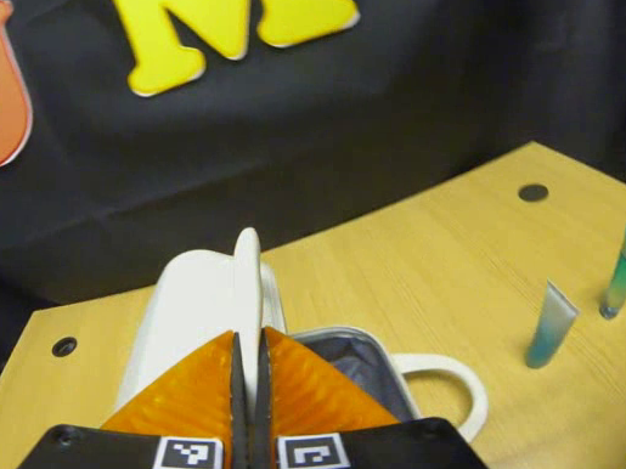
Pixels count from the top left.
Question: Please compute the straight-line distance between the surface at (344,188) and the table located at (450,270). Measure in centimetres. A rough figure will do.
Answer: 22 cm

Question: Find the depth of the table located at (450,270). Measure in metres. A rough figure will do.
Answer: 0.50 m

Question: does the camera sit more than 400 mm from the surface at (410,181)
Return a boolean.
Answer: True

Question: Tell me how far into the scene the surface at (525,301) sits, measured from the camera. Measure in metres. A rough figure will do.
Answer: 0.42 m

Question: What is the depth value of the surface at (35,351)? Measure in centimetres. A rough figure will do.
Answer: 51 cm

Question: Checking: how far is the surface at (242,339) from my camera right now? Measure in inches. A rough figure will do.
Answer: 5 in

